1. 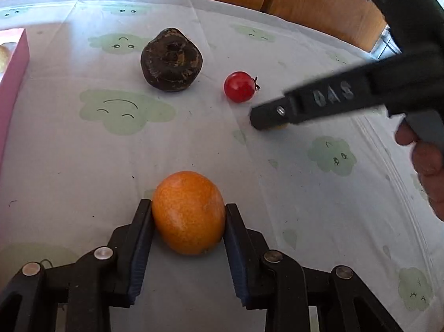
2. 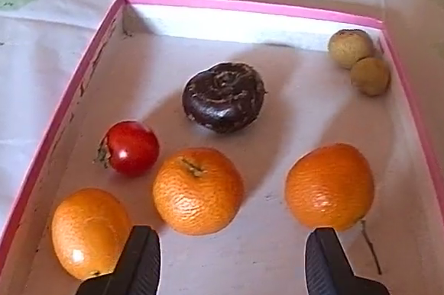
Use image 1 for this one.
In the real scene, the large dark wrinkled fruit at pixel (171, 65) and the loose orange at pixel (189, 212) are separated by 11.6 centimeters, point to point.
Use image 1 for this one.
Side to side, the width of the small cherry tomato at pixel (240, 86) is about 2.6 centimeters.
